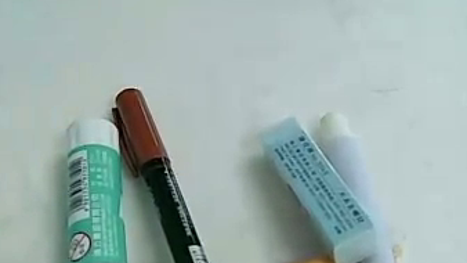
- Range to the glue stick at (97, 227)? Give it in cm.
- 19.6 centimetres
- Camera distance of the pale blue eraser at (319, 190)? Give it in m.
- 0.199 metres
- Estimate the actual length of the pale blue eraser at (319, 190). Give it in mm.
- 55 millimetres
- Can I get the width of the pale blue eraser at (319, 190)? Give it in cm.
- 1.5 centimetres
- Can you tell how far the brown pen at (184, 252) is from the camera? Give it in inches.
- 7.6 inches
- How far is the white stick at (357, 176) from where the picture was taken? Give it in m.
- 0.211 metres
